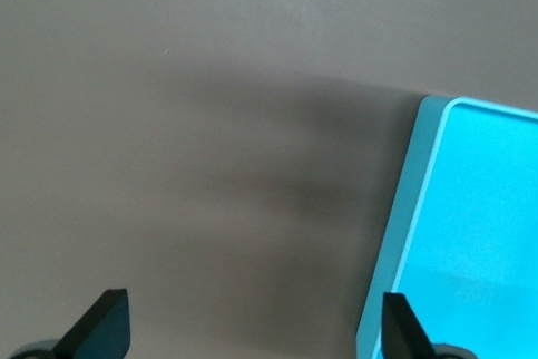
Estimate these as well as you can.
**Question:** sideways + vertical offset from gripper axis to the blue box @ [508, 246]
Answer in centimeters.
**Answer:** right: 25.3 cm; down: 8.4 cm

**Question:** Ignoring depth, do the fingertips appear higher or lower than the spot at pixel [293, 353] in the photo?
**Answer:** higher

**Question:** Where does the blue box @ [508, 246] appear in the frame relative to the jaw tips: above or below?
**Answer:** above

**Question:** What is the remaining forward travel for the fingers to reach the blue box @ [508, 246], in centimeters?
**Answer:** 29.1 cm

